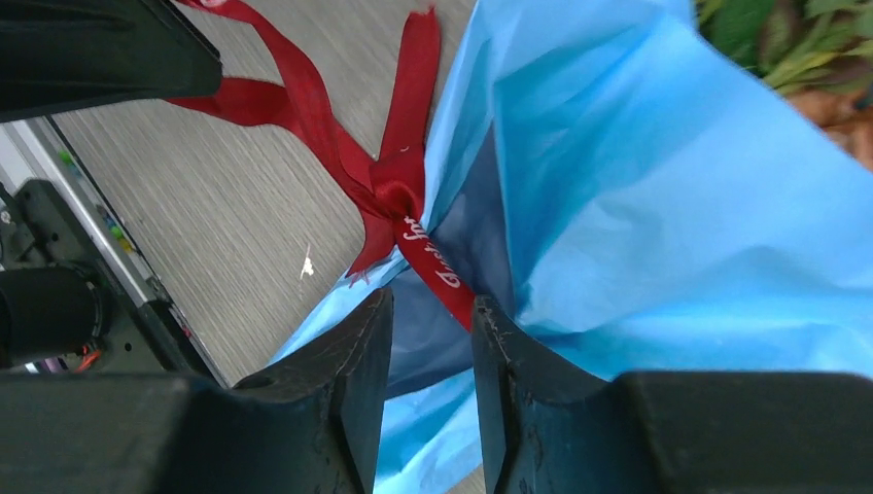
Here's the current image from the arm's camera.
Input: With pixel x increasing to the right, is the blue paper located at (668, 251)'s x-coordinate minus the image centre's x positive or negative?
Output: positive
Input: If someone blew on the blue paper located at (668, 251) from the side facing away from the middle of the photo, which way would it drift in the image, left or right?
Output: left
